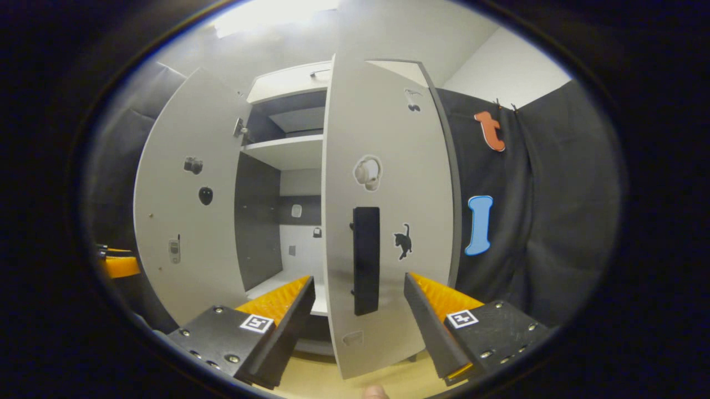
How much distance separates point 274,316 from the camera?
0.08 m

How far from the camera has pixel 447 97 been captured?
2.429 ft

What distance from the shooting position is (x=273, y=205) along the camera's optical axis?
544mm

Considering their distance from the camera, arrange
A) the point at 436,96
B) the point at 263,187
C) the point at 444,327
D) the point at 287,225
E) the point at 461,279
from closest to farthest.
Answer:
the point at 444,327 → the point at 436,96 → the point at 263,187 → the point at 287,225 → the point at 461,279

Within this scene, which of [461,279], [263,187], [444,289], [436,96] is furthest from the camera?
[461,279]

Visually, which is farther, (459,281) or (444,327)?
(459,281)

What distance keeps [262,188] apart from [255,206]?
70 mm

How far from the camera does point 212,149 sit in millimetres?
248

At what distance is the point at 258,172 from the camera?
45.0 centimetres

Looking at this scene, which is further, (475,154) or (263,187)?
(475,154)

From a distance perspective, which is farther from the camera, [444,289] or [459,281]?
[459,281]

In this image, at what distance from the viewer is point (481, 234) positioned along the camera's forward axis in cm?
70.9

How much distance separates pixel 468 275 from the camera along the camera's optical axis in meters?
0.72

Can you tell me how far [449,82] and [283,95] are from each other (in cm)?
247.0

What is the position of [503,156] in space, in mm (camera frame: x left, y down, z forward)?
(-815, -297, 697)

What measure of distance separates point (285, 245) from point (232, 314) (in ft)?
1.85

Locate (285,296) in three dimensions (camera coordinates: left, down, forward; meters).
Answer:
(0.051, 0.077, 0.106)

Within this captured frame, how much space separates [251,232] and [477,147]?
1.04 m

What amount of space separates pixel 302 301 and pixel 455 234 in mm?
314

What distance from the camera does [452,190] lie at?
321 millimetres

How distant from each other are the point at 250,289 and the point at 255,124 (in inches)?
20.65

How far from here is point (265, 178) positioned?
0.49 m

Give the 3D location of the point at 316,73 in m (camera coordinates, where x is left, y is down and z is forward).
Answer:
(0.110, -0.413, 0.360)
